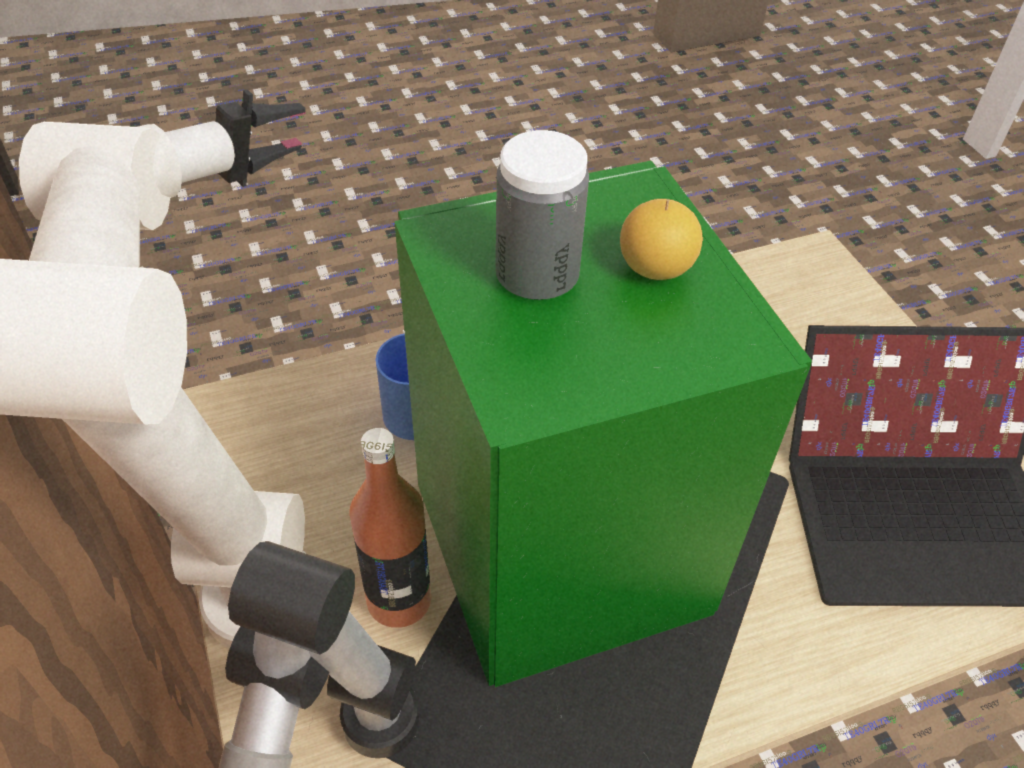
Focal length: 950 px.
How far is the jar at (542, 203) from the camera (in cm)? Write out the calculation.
Actual span ≈ 14.0 cm
Opposite edges: (541, 298), (543, 131)
Span in the image = √((543 − 541)² + (298 − 131)²) = 167 px
Distance = focal length × actual span / span in the image = 950 × 14.0 / 167 = 79.6 cm
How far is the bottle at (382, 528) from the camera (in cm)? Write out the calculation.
Actual span ≈ 7.1 cm
Opposite edges: (353, 531), (424, 524)
Span in the image = √((424 − 353)² + (531 − 524)²) = 71 px
Distance = focal length × actual span / span in the image = 950 × 7.1 / 71 = 95.0 cm
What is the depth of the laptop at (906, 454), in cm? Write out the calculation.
Actual span ≈ 33.8 cm
Opposite edges: (906, 326), (906, 605)
Span in the image = 605 − 326 = 279 px
Distance = focal length × actual span / span in the image = 950 × 33.8 / 279 = 115.1 cm
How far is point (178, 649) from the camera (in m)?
1.359
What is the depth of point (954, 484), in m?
1.228
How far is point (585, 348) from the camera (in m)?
0.796
